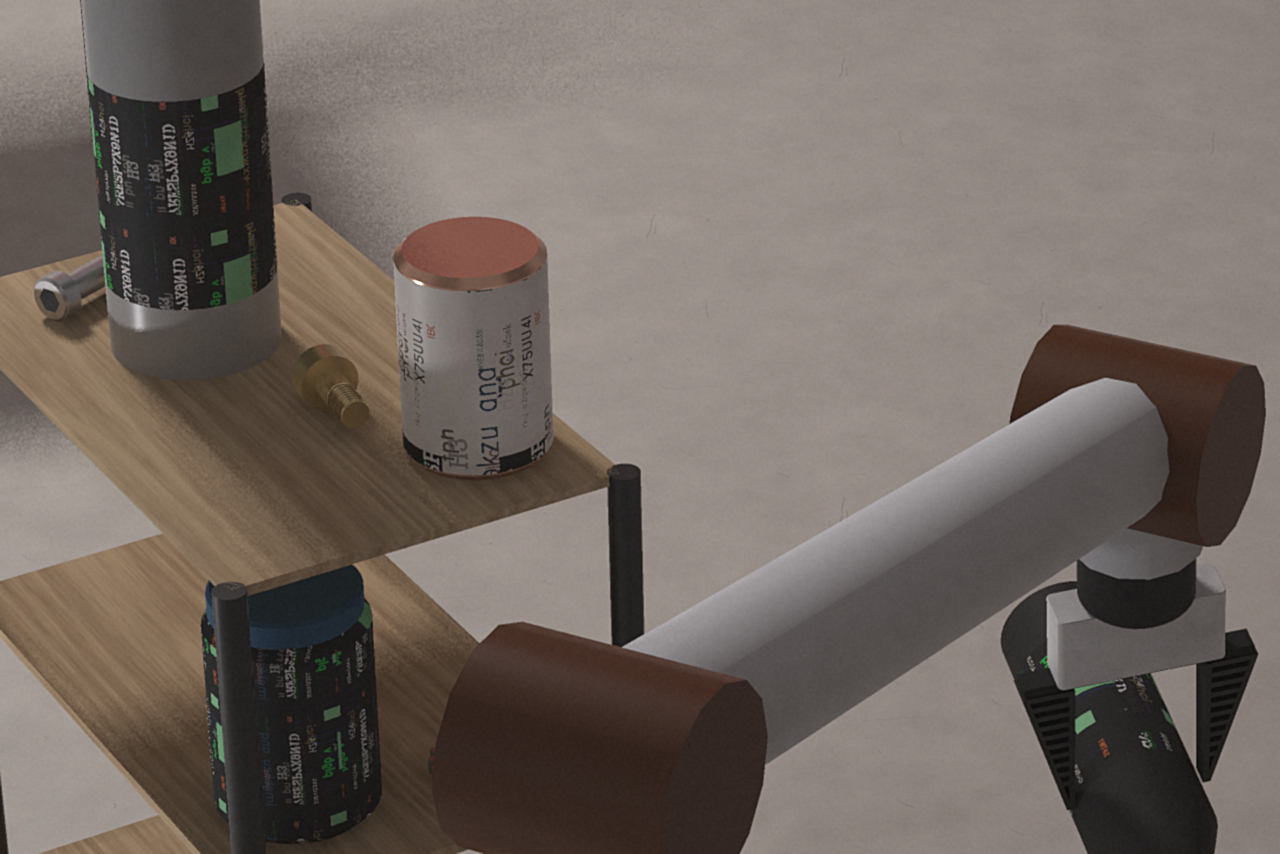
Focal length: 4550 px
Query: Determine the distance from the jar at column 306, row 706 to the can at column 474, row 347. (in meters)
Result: 0.20
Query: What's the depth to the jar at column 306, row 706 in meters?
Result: 2.22
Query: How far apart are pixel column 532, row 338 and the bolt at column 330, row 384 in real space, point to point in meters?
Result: 0.12
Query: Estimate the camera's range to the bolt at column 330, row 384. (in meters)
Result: 2.25
